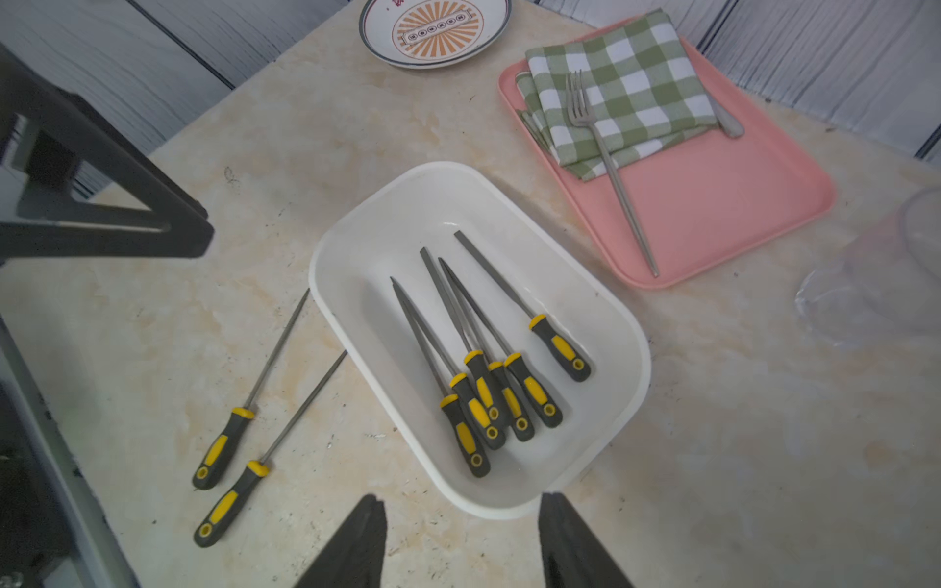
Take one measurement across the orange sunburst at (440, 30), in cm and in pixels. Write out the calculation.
Actual size ≈ 12.3 cm
Edges: (393, 30), (482, 30)
Size in the image = 482 − 393 = 89 px
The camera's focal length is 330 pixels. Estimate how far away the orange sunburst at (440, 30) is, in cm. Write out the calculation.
Depth = focal length × actual size ÷ size in the image = 330 × 12.3 ÷ 89 = 45.6 cm
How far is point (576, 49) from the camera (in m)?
0.378
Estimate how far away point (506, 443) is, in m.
0.253
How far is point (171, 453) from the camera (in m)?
0.281
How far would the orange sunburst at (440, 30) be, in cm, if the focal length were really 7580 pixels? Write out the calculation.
Depth = focal length × actual size ÷ size in the image = 7580 × 12.3 ÷ 89 = 1047.6 cm
